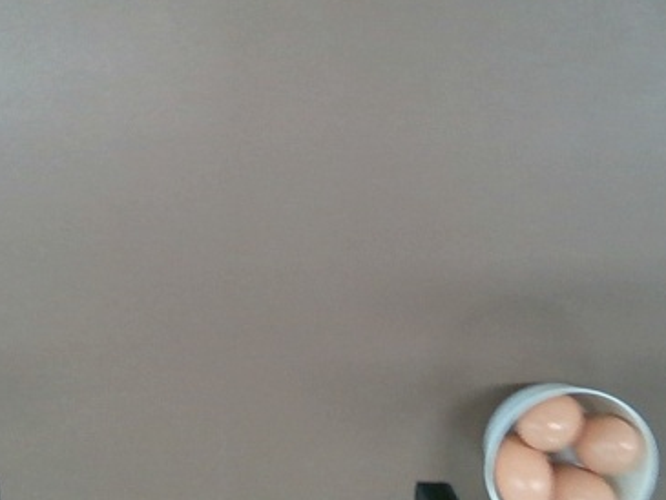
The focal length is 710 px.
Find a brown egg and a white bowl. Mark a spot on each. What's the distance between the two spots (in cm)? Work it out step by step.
Brown egg: at (610, 446), depth ≈ 49.8 cm
White bowl: at (634, 484), depth ≈ 51.0 cm
Difference across the image ≈ 4.0 cm
Depth difference = 51.0 - 49.8 = 1.2 cm
Straight-line distance = √(difference across the image² + depth difference²) = √(4.0² + 1.2²) = 4.2 cm
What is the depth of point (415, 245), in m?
0.52
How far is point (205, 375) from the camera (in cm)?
54.2
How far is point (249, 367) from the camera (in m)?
0.54
